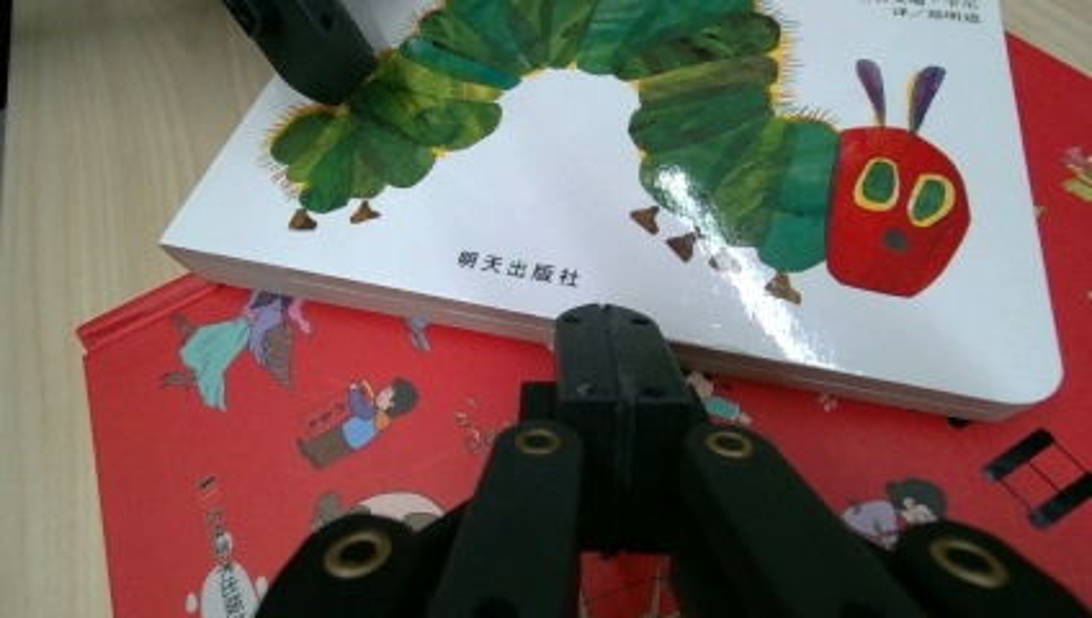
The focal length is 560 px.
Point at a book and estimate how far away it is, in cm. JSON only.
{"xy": [647, 186], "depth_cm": 10.3}
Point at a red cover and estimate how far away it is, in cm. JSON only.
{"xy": [233, 372], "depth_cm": 12.4}
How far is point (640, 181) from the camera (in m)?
0.10
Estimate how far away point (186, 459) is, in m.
0.12
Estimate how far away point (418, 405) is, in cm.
11.5
